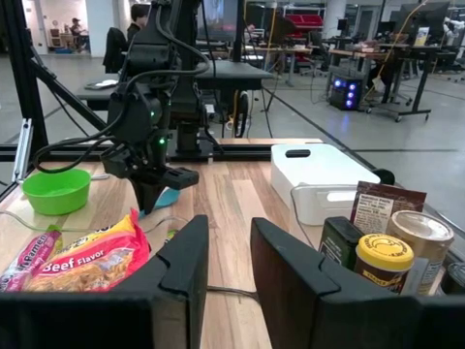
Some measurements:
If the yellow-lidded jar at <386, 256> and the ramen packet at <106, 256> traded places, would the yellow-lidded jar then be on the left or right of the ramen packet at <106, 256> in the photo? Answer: Left.
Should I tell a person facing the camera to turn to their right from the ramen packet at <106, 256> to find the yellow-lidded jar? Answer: No.
